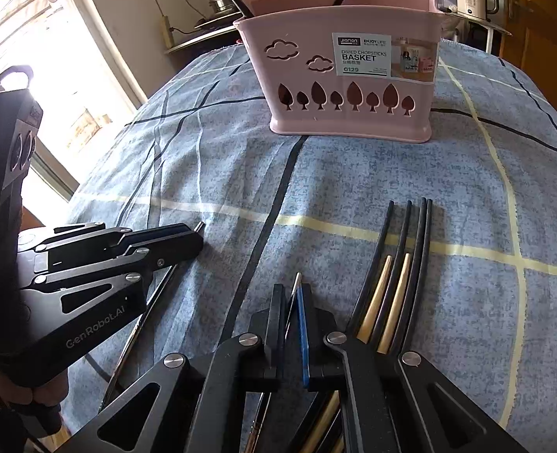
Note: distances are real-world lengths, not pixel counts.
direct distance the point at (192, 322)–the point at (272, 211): 9 cm
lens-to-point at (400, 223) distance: 13 cm
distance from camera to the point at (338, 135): 19 cm
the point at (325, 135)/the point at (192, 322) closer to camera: the point at (192, 322)
